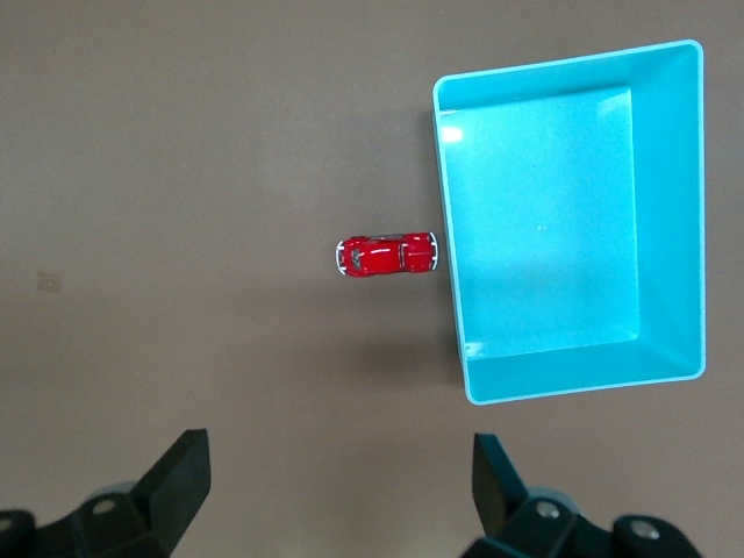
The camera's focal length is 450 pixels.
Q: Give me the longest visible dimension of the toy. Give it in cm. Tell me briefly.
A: 11.6 centimetres.
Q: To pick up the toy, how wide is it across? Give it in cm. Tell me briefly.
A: 4.2 centimetres or so.
